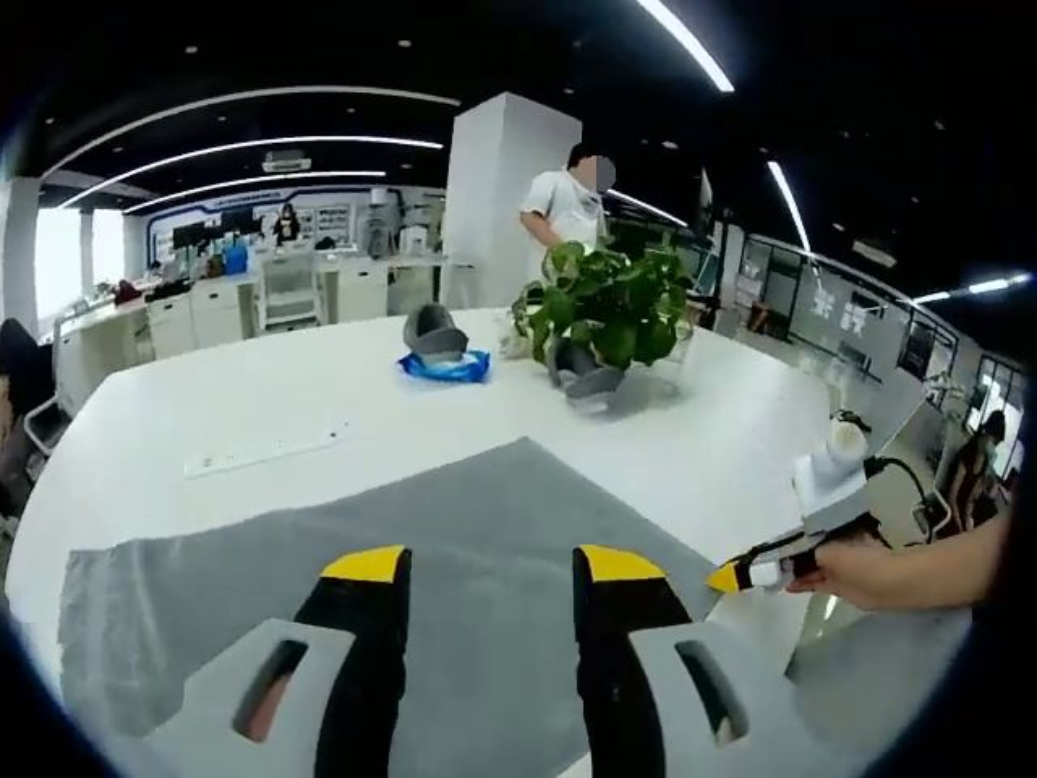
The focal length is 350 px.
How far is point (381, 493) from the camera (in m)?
0.35
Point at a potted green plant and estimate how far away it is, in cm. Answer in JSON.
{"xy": [618, 303], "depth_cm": 58.6}
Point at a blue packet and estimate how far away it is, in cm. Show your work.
Position in the image: (470, 371)
Opposite edges: (402, 366), (488, 366)
Apparent size = 488 - 402 = 86 px
Physical size ≈ 16.8 cm
Distance = focal length * physical size / apparent size = 350 * 16.8 / 86 = 68.4 cm
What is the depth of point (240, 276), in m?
2.12
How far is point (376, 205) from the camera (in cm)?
547.7
